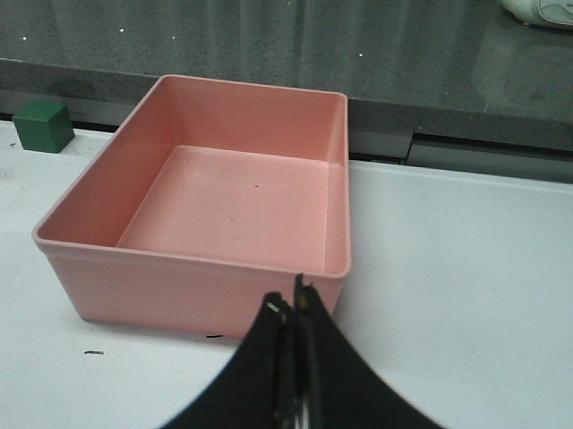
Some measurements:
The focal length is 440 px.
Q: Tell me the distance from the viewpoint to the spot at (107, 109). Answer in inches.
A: 24.7 in
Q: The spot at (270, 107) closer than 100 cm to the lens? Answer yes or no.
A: yes
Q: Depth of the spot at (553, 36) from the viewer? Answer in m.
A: 0.864 m
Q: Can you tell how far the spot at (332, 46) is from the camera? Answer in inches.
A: 28.8 in
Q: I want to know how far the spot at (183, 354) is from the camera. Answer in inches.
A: 14.7 in
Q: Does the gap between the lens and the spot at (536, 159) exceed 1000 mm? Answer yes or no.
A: no
